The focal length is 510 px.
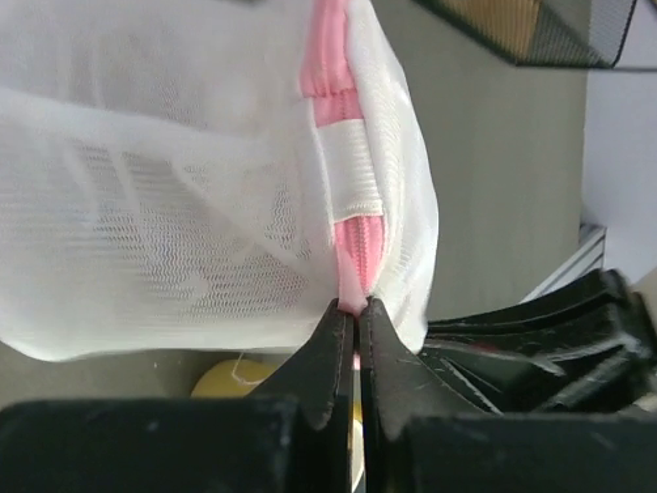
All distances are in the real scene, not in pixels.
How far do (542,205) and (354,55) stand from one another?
0.507 meters

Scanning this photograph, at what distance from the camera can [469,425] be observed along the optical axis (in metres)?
0.033

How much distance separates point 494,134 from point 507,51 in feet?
0.252

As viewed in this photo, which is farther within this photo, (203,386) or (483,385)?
(203,386)

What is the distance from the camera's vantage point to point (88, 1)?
247mm

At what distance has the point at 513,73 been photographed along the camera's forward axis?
485 millimetres

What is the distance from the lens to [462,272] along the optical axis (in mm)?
519

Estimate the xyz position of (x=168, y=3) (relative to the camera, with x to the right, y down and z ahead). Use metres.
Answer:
(-0.083, -0.126, 0.267)

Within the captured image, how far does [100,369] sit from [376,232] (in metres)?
0.228

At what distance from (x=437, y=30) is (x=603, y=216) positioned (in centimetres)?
45.7

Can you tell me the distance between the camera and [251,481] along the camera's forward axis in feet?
0.104

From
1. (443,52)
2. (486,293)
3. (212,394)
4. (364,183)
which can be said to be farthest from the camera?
(486,293)

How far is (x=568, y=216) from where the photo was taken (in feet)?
2.116

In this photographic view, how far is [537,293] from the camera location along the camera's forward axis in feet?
2.108

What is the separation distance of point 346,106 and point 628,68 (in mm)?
366

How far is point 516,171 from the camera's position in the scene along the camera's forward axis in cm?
53.5

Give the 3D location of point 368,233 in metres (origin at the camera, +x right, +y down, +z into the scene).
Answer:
(0.011, -0.004, 0.140)

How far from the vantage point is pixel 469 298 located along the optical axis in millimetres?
540

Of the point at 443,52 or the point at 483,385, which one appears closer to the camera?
the point at 483,385

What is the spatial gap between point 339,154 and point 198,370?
0.243 metres

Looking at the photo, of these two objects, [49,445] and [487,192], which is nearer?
[49,445]

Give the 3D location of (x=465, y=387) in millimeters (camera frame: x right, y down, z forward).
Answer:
(70, 73, 260)

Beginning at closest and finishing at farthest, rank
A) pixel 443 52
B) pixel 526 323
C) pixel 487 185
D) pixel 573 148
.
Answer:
1. pixel 526 323
2. pixel 443 52
3. pixel 487 185
4. pixel 573 148
